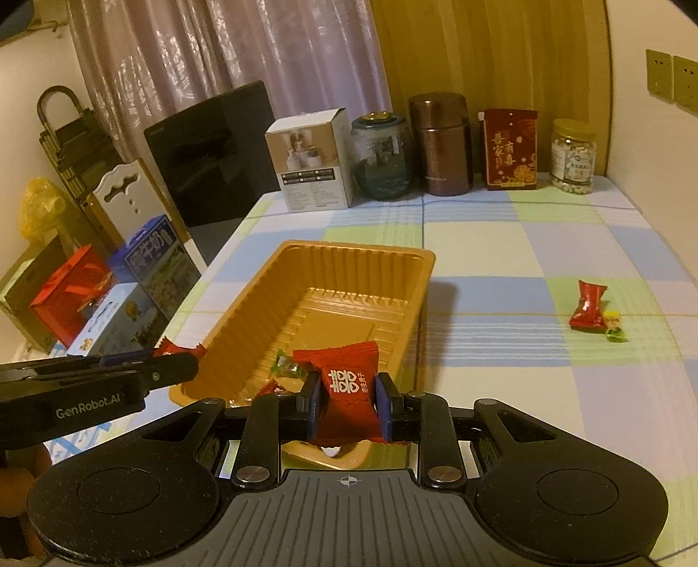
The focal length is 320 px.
Distance of the tiny green sweet seen at column 615, row 335 from the lens? [metres] No need to be exact.
The depth is 0.28 meters.
How far away does the loose red candy seen at column 588, row 308 sit from the point where this was shot? [metres] No need to be exact.
About 0.30 meters from the camera.
Camera-to-spot at column 410, row 262 range? [metres] No need to be exact.
Looks like 0.38 meters.
